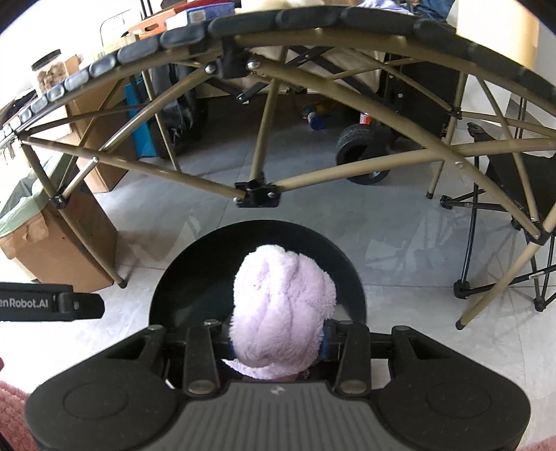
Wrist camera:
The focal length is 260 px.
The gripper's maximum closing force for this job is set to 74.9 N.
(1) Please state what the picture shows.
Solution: The picture shows a robot gripper with a bunched piece of pale pinkish-lilac fabric in front of it, above a round black container on a grey floor.
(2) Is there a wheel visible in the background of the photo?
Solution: Yes, a dark wheel is visible in the background.
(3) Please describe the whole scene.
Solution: A black gripper is positioned with a fluffy, pale pinkish-lilac bundle in front of it and a round black container beyond, on a grey tiled floor. A table with a tan folding metal frame stands nearby, with various items on top of it. Cardboard boxes are on the left, and a dark chair with thin legs is on the right.
(4) Estimate the extra distance from the camera to the black round trash bin at (181, 278) compared with the lilac fleece wad at (281, 312).
Solution: roughly 188 mm
(5) Tell me the distance from the viewpoint to the spot at (458, 195).
Solution: roughly 703 mm
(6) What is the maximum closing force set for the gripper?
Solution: The maximum closing force is set to 74.9 N.
(7) Are the camera and the spot at (299, 126) less than 770 mm apart?
Solution: no
